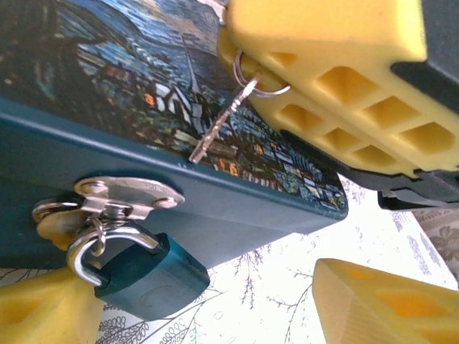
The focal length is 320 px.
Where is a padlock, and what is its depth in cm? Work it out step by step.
Location: (154, 278)
Edge pixels: (107, 303), (165, 234)
Size in the image = sqrt((165 - 107)**2 + (303 - 234)**2) = 90 px
Real size ~ 2.3 cm
Depth = focal length * real size / size in the image = 320 * 2.3 / 90 = 8.2 cm
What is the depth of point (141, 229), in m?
0.072
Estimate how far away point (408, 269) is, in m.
0.374
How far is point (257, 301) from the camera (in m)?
0.165
